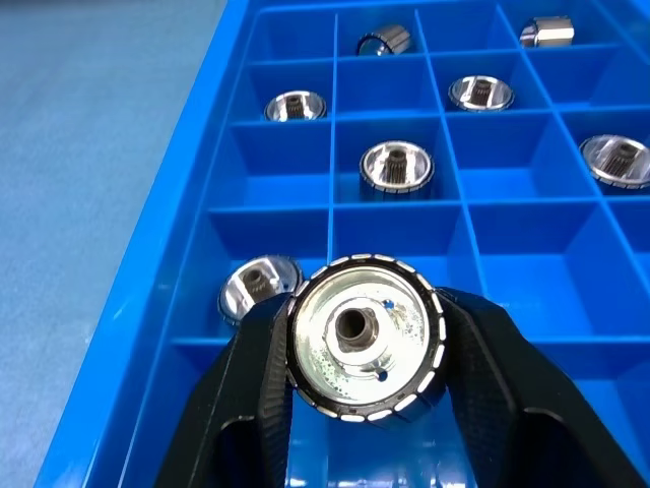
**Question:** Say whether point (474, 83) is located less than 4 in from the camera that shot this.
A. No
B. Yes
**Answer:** A.

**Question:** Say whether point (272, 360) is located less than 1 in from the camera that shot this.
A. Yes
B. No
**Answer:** B.

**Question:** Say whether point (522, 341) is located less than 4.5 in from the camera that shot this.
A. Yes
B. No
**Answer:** A.

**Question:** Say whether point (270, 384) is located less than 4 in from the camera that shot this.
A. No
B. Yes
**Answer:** B.

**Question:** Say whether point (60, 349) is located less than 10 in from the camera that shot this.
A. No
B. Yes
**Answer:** B.

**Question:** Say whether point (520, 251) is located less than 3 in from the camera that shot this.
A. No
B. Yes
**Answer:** A.

